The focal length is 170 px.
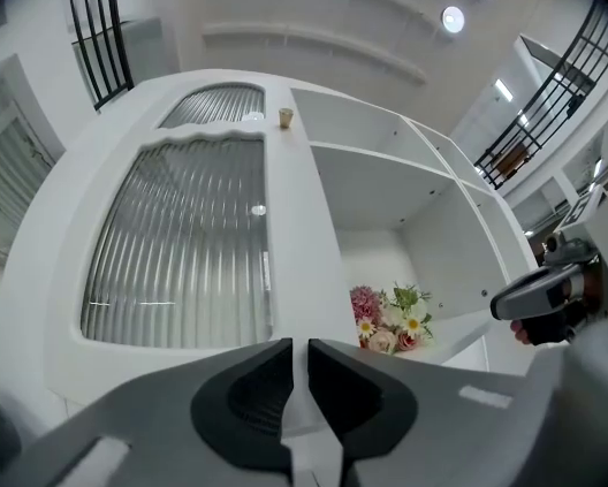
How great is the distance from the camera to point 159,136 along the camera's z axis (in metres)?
0.178

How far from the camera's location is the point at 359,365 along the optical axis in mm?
63

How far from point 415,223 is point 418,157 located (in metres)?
0.203

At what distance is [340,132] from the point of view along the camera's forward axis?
537mm

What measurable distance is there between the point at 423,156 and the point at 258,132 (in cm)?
47.9

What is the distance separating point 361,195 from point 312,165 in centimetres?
22.0

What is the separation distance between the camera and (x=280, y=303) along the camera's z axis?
117mm

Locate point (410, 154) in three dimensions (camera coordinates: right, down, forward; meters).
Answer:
(0.334, -0.284, 0.476)

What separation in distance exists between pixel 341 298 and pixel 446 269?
0.426 meters

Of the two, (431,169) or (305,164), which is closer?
(305,164)

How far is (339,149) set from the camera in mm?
263

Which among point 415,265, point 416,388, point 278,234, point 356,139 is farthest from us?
point 356,139

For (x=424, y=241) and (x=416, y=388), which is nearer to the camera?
(x=416, y=388)

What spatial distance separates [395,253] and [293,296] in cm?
46.8

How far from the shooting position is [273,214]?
5.76 inches

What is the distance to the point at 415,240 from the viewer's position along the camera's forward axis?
0.484 meters

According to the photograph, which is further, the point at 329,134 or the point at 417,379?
the point at 329,134

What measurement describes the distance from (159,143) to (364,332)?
38.8cm

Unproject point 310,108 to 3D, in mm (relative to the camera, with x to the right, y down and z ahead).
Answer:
(21, -405, 457)

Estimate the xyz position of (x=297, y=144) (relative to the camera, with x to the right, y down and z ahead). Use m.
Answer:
(-0.007, -0.120, 0.198)

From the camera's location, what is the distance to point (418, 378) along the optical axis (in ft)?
0.152

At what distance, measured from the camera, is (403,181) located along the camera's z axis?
344 millimetres

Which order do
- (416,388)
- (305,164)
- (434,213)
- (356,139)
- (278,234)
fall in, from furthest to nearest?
1. (356,139)
2. (434,213)
3. (305,164)
4. (278,234)
5. (416,388)
